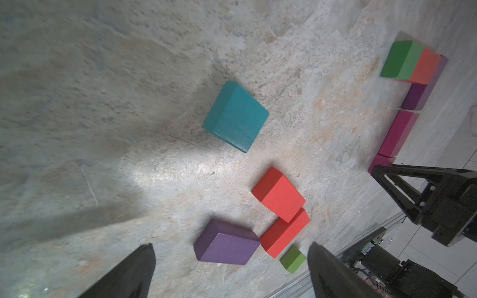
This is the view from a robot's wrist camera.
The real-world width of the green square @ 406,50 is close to 1.2 inches.
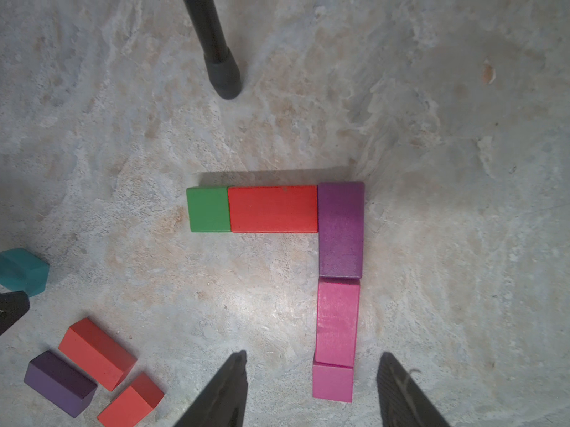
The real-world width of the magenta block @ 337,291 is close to 1.1 inches.
